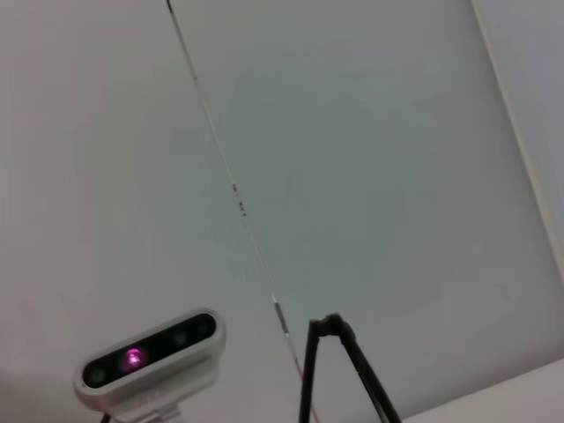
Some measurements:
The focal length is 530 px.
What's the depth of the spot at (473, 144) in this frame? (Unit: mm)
Around 745 millimeters.

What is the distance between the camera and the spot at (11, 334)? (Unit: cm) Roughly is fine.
Estimated at 68 centimeters.

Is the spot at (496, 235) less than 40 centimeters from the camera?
nope

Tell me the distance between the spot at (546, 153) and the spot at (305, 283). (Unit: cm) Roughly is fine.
Straight line: 37 centimeters.

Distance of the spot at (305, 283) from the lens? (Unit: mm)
It's about 725 millimeters away.

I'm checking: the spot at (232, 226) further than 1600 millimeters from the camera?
nope

